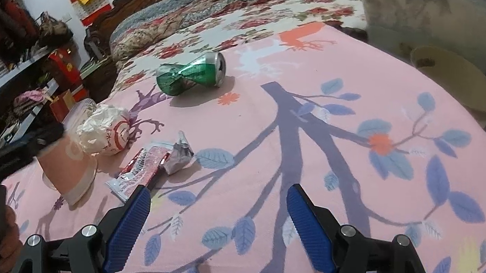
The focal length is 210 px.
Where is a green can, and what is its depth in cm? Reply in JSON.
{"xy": [207, 70], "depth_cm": 29.6}
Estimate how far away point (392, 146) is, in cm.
14.8
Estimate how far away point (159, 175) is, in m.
0.222
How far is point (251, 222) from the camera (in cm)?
15.2
